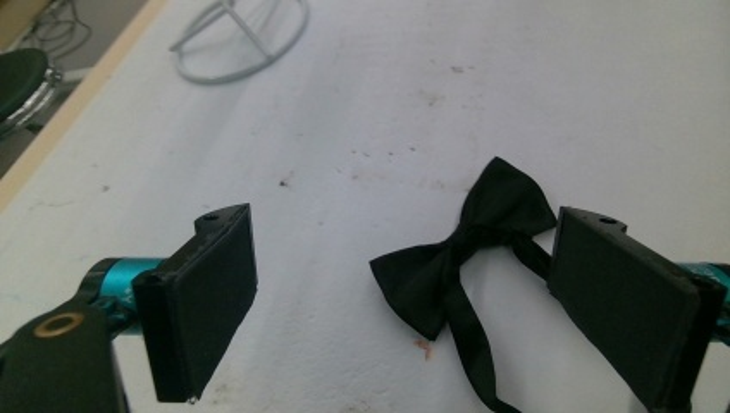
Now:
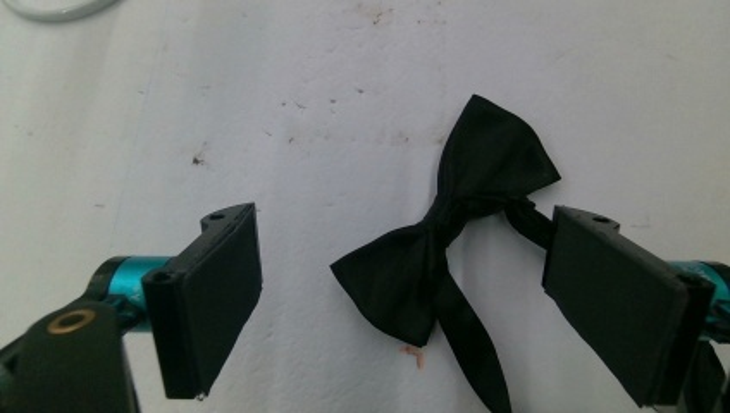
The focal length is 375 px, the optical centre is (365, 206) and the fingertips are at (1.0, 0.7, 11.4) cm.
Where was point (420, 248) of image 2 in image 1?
[439, 260]
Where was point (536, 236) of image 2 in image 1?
[535, 265]
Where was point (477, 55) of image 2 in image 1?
[504, 133]
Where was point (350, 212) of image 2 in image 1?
[390, 232]
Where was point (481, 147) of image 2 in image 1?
[496, 193]
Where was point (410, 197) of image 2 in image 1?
[439, 227]
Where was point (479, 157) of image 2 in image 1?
[494, 200]
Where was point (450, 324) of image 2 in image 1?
[455, 321]
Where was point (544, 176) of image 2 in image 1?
[546, 222]
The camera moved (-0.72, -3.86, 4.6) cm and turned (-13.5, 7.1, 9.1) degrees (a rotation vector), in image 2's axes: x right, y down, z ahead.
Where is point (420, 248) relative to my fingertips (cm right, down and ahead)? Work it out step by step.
In image 1: (439, 260)
Lens distortion: small
Without the rotation = (439, 260) rotated by (13.5, -7.1, -9.1) degrees = (392, 163)
Shift in y = 163 - 248 = -85 px
Pixels from centre = 163 - 206 = -43 px
Depth = (focal length * move down - pixels from centre * move ahead) / shift = (375 * (-3.86) - (-43) * 4.6) / (-85) = (-1447.5 - (-197.8)) / (-85) = -1249.7 / (-85) = 14.7 cm
Right of the camera = (x - centre x) * depth / focal length = (420 - 365) * 14.7 / 375 = 2.2 cm
Down from the camera = (y - centre y) * depth / focal length = (248 - 206) * 14.7 / 375 = 1.6 cm
From the fingertips = (right, down, depth) - fingertips = (2.2, 1.6, 14.7) - (1.0, 0.7, 11.4) = (1.2, 0.9, 3.3) cm
Is that point where the fingertips would close? no
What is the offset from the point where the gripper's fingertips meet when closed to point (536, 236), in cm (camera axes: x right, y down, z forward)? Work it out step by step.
In image 1: (535, 265)
Lens distortion: small
Without the rotation = (535, 265) rotated by (13.5, -7.1, -9.1) degrees = (481, 153)
Shift in y = 153 - 236 = -83 px
Pixels from centre = 153 - 206 = -53 px
Depth = (focal length * move down - pixels from centre * move ahead) / shift = (375 * (-3.86) - (-53) * 4.6) / (-83) = (-1447.5 - (-243.8)) / (-83) = -1203.7 / (-83) = 14.5 cm
Right of the camera = (x - centre x) * depth / focal length = (536 - 365) * 14.5 / 375 = 6.6 cm
Down from the camera = (y - centre y) * depth / focal length = (236 - 206) * 14.5 / 375 = 1.2 cm
From the fingertips = (right, down, depth) - fingertips = (6.6, 1.2, 14.5) - (1.0, 0.7, 11.4) = (5.6, 0.5, 3.1) cm
Is that point where the fingertips would close? no
